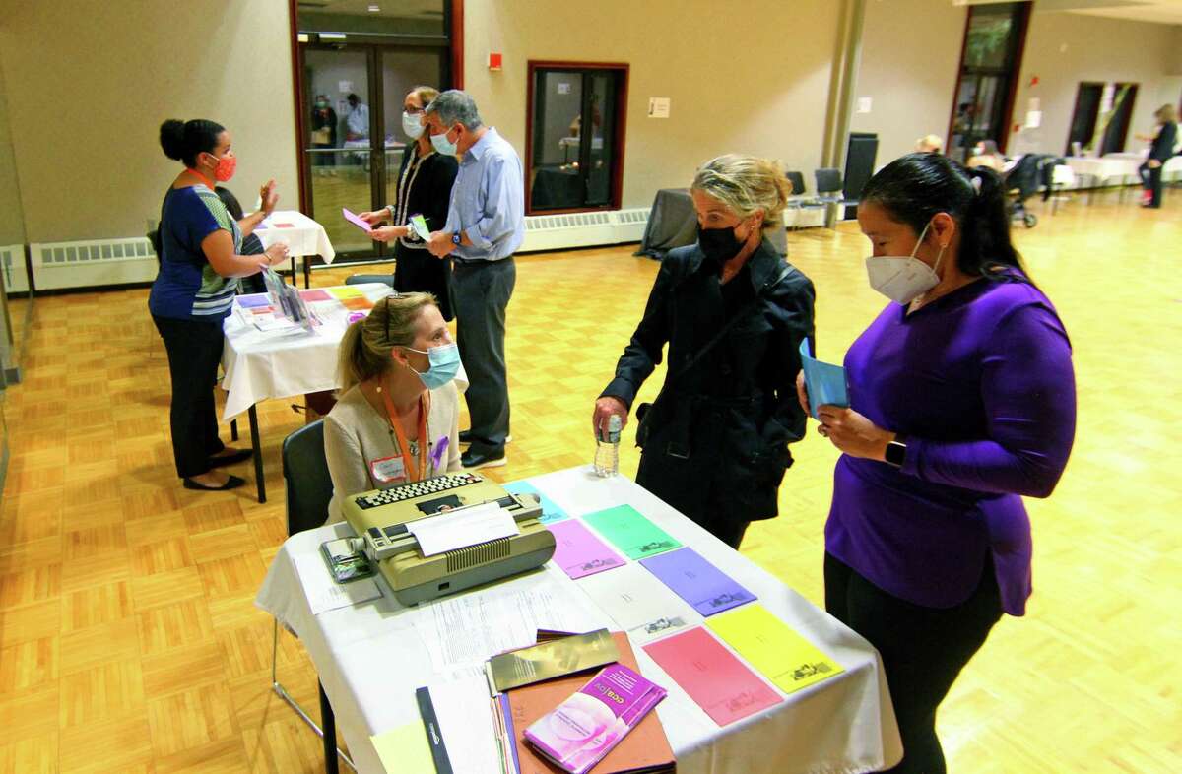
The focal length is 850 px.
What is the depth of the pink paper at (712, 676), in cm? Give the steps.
Opposite edges: (643, 648), (782, 699)
Actual size ≈ 27.0 cm
Size in the image = √((782 - 643)² + (699 - 648)²) = 148 px
Distance from the camera = focal length × actual size / size in the image = 850 × 27.0 / 148 = 155.1 cm
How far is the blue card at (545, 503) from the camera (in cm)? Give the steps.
Opposite edges: (503, 485), (568, 518)
Actual size ≈ 18.6 cm
Size in the image = √((568 - 503)² + (518 - 485)²) = 73 px
Distance from the camera = focal length × actual size / size in the image = 850 × 18.6 / 73 = 216.6 cm
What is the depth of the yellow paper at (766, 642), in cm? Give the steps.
Opposite edges: (706, 621), (843, 669)
Actual size ≈ 28.0 cm
Size in the image = √((843 - 706)² + (669 - 621)²) = 145 px
Distance from the camera = focal length × actual size / size in the image = 850 × 28.0 / 145 = 164.1 cm
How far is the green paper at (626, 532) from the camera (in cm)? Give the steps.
Opposite edges: (582, 516), (682, 545)
Actual size ≈ 24.9 cm
Size in the image = √((682 - 582)² + (545 - 516)²) = 104 px
Distance from the camera = focal length × actual size / size in the image = 850 × 24.9 / 104 = 203.5 cm
